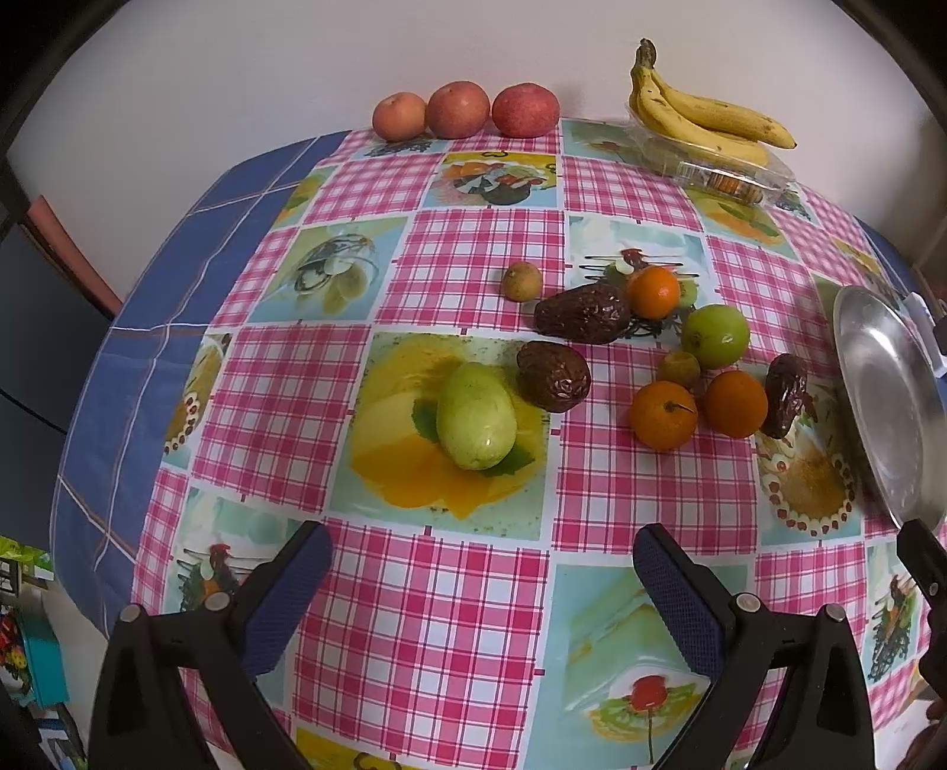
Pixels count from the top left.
In this image, is the wrinkled dark fruit narrower than 0.05 meters? -> Yes
how far between the wrinkled dark fruit @ (555, 377) and the round green apple @ (715, 336)
Roughly is fine. -> About 0.10 meters
How far does the camera sit from the wrinkled dark fruit? Roughly is fine. -> About 0.17 meters
